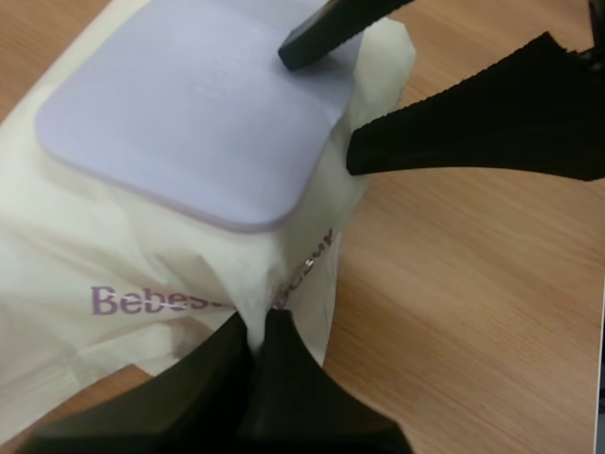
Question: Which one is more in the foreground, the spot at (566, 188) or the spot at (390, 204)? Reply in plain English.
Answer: Depth-wise, of the spot at (566, 188) and the spot at (390, 204), the nearer is the spot at (390, 204).

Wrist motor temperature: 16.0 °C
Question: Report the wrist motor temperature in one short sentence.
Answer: The wrist motor temperature is 16.0 °C.

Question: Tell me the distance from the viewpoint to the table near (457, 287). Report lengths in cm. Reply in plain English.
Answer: The table near (457, 287) appears at a camera distance of 18.6 cm.

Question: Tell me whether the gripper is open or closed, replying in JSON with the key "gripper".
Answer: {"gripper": "open"}

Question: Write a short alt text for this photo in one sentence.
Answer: A pale lavender rounded-square object rests on a white plastic bag with purple lettering, with black gripper fingers close by.

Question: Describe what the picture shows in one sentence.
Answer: Black gripper fingers reach in over a white bag with purple print and a flat pale purple object on top of it, all on a wood-grain surface.

